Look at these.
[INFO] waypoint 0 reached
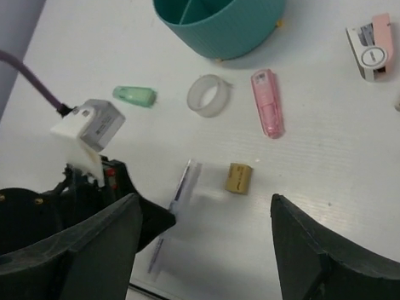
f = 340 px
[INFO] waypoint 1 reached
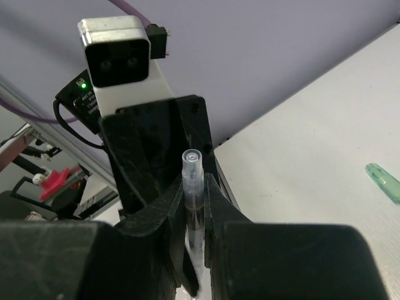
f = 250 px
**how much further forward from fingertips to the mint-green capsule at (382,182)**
Roughly 137 millimeters.

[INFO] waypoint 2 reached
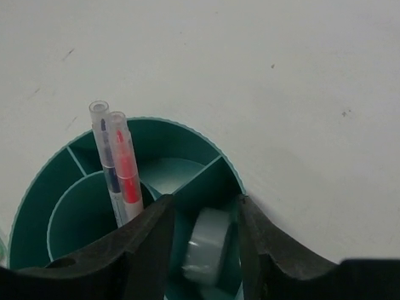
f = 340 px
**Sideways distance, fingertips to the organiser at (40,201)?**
112 millimeters left.

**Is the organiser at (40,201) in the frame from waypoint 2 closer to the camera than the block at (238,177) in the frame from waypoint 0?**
Yes.

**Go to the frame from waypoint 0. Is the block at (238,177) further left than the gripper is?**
No.

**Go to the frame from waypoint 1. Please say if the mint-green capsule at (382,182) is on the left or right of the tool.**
Right.

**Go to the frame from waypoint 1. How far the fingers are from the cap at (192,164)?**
Roughly 39 millimeters.

